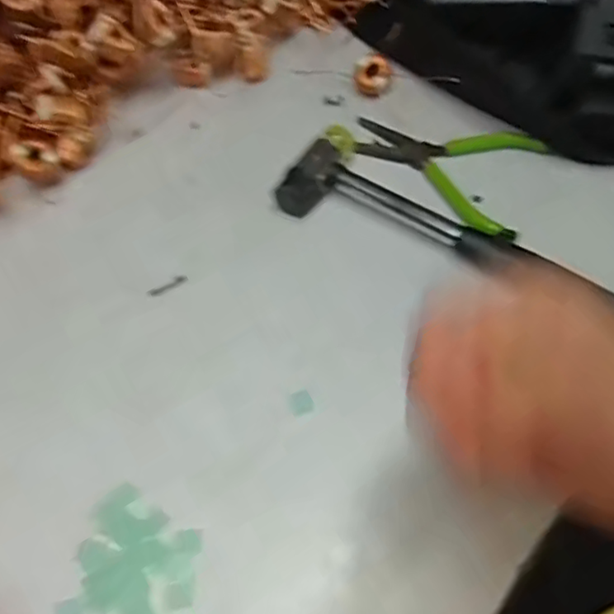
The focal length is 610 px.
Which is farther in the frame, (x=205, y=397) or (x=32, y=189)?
(x=32, y=189)

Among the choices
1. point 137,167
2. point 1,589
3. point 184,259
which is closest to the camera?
point 1,589

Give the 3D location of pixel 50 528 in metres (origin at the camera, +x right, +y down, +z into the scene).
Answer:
(-0.115, 0.099, 0.274)

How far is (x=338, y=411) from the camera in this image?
0.295 metres

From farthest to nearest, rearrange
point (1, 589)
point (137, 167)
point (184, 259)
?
point (137, 167)
point (184, 259)
point (1, 589)

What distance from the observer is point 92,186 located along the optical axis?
37.5 cm

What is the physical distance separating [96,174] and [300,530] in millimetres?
247

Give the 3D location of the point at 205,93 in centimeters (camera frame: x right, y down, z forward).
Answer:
(-6.8, -14.4, 41.2)

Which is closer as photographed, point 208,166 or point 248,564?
point 248,564

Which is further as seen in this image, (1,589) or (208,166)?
(208,166)

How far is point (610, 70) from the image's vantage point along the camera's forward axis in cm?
32.4

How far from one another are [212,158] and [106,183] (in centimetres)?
6.6

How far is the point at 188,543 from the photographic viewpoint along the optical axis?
0.269m

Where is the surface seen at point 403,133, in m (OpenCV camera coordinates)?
(0.061, -0.110, 0.386)

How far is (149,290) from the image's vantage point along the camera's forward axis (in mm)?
339

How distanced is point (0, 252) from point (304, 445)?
212 millimetres

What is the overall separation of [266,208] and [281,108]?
8.9 cm

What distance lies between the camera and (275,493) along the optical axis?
0.278 m

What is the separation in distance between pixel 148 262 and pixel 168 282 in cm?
1.8

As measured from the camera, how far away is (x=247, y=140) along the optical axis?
1.275 feet

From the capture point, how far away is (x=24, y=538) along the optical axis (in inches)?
10.69

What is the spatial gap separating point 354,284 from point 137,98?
207 millimetres

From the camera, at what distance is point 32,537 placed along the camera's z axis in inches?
10.69
